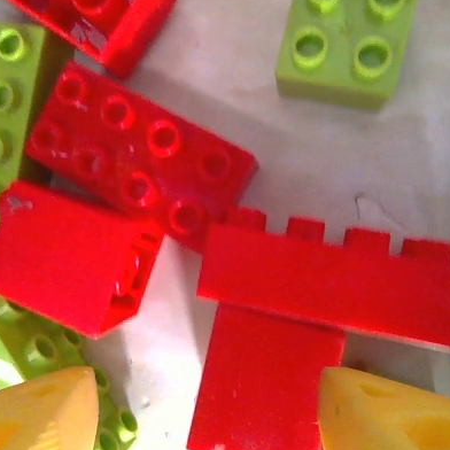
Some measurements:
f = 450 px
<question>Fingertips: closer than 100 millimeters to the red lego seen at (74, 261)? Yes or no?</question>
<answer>yes</answer>
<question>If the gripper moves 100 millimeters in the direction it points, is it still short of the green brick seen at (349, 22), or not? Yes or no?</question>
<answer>no</answer>
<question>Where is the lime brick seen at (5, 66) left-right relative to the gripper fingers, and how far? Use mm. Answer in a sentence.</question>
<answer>To line the gripper up with the lime brick seen at (5, 66), it needs to move 62 millimeters to the left.</answer>
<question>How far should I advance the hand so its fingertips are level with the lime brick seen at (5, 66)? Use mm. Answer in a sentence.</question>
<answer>The forward offset of the lime brick seen at (5, 66) from the gripper's fingertips along the gripper's pointing direction is 77 millimeters.</answer>
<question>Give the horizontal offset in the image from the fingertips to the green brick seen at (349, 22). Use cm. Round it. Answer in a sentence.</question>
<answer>In the left-right direction, the green brick seen at (349, 22) is displaced from the claw by 4 centimeters to the right.</answer>
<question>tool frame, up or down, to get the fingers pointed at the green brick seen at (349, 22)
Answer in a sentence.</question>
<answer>For pointing at the green brick seen at (349, 22), the required vertical shift in the end effector's frame is up.</answer>
